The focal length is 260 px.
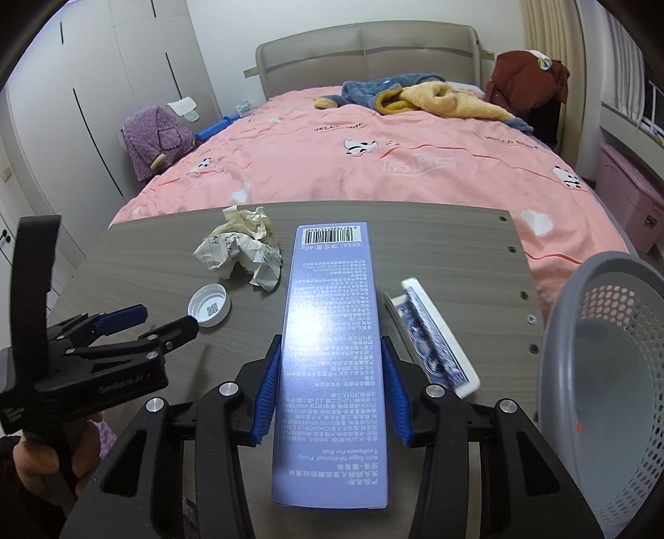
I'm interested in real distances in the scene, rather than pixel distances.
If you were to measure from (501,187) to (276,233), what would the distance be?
38.0cm

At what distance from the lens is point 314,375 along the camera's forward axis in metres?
0.098

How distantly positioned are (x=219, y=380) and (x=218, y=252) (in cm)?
10.7

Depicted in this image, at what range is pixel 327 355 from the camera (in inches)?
4.05

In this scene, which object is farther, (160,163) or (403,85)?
(160,163)

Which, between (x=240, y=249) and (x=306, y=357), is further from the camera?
(x=240, y=249)

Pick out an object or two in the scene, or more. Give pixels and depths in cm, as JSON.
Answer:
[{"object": "toothpaste box", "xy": [332, 348], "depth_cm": 10.5}]

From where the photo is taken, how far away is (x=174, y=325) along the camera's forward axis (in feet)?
0.493

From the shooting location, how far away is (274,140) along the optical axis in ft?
2.361

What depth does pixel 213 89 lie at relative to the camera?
6.354 ft

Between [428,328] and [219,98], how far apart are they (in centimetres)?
297.9

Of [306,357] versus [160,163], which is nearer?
[306,357]

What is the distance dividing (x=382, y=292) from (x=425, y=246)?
6.2 centimetres

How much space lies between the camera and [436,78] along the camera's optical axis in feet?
2.991

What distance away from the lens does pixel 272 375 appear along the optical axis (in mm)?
91

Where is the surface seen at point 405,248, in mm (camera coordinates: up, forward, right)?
(26, 212, 63)

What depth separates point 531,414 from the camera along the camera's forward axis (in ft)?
0.340

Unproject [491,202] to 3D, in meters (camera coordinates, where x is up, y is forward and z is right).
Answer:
(0.120, 0.335, 0.252)
